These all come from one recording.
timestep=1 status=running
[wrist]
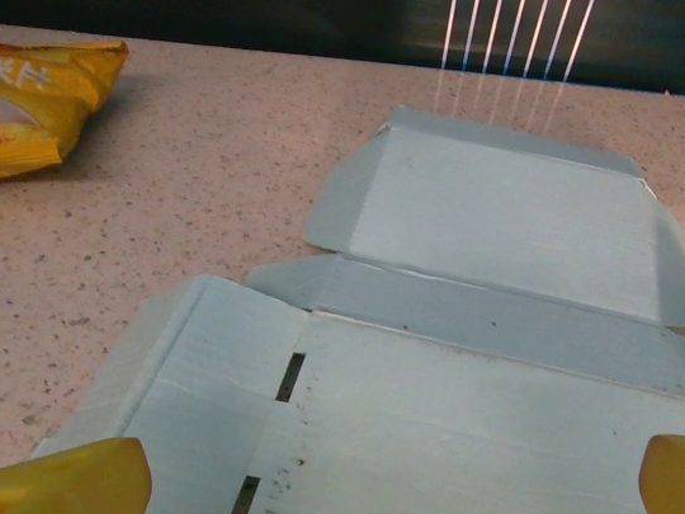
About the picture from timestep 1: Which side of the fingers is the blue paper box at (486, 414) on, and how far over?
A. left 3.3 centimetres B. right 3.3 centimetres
B. right 3.3 centimetres
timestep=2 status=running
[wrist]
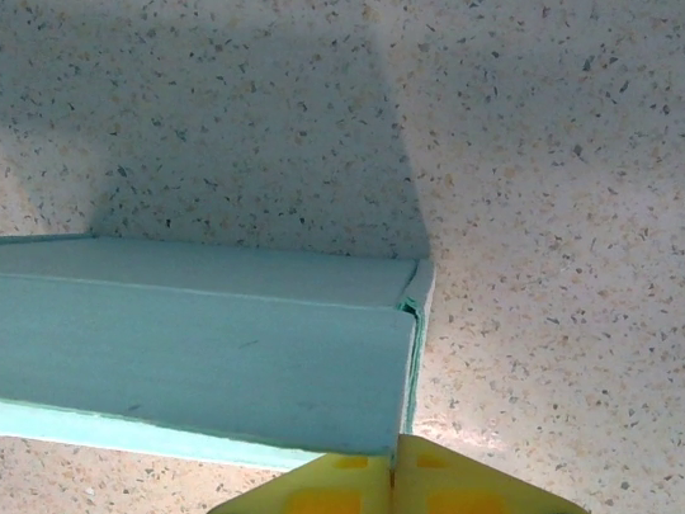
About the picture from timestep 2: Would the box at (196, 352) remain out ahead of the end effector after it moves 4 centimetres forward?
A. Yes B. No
B. No
